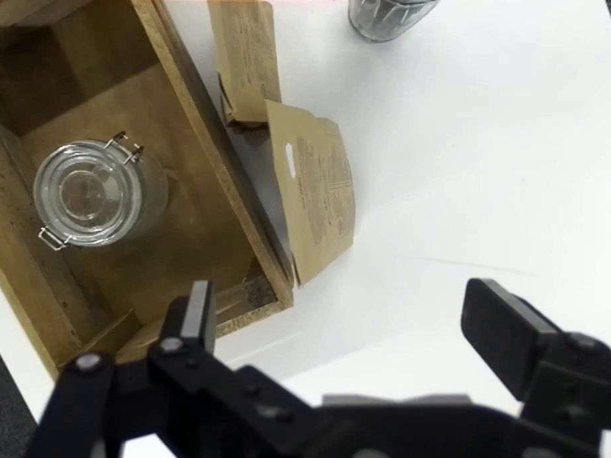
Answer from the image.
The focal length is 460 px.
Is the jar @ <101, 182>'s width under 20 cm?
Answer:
Yes.
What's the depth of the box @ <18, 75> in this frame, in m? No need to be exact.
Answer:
It's about 0.49 m away.
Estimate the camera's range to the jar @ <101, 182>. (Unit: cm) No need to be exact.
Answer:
Roughly 40 cm.
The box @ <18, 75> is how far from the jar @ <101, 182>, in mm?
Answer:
They're about 198 mm apart.
